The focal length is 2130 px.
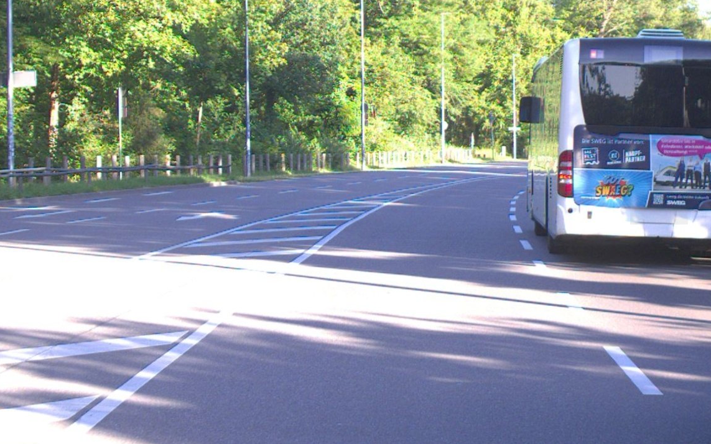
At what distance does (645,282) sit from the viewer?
2483 centimetres

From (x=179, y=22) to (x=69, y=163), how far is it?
5676mm

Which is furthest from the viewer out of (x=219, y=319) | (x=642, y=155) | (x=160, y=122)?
(x=160, y=122)

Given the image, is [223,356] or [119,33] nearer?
[223,356]

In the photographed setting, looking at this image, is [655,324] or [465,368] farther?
[655,324]

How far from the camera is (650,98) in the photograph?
85.3 ft

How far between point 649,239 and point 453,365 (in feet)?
36.9

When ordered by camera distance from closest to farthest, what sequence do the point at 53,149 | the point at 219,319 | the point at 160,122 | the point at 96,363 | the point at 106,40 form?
the point at 96,363, the point at 219,319, the point at 53,149, the point at 106,40, the point at 160,122

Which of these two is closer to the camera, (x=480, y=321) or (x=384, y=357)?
(x=384, y=357)

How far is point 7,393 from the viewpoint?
508 inches

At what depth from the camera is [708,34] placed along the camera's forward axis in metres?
26.5

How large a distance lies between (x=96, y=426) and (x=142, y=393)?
1.47m

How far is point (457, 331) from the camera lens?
17795mm

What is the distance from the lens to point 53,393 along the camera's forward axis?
12913 mm

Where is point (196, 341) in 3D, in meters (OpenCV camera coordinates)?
(-1.22, 0.91, 16.46)

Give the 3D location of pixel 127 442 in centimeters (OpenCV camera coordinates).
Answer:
(-118, 113, 1104)

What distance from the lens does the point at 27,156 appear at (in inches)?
2542

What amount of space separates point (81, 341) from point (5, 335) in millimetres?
790

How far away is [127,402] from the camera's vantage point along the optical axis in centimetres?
1256

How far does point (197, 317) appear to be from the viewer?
18462 mm

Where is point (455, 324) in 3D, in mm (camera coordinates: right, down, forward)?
(870, 882, 18589)

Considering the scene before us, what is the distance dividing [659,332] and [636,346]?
143 cm

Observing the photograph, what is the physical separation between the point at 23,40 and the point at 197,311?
4599 cm
